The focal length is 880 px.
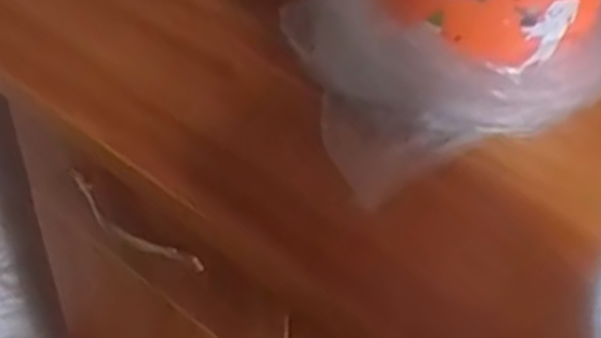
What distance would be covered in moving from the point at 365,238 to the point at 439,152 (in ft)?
0.22

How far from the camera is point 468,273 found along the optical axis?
1.703 ft

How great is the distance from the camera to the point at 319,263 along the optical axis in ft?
1.75

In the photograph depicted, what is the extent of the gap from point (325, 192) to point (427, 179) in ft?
0.19

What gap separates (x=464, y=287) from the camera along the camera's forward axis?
1.711ft

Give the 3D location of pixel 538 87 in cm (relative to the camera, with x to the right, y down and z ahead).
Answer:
(12.3, -4.2, 47.8)

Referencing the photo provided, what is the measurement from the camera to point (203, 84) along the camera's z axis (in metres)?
0.71

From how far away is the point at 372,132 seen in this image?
0.54 m

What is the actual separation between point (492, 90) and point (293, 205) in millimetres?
138

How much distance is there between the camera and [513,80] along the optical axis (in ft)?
1.53

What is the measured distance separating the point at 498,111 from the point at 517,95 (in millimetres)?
23

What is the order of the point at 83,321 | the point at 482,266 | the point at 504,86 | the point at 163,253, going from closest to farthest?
1. the point at 504,86
2. the point at 482,266
3. the point at 163,253
4. the point at 83,321

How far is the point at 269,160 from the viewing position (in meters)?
0.54

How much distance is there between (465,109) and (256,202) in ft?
0.45

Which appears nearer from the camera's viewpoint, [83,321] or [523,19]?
[523,19]

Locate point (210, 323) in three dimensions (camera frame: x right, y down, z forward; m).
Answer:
(-0.066, 0.114, 0.638)

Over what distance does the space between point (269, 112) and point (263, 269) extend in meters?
0.10

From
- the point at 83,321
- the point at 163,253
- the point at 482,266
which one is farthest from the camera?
the point at 83,321

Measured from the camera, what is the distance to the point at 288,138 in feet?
1.78

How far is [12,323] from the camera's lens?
3.384 feet

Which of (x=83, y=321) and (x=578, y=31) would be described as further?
(x=83, y=321)

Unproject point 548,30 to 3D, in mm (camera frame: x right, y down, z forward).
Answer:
(136, -76, 505)
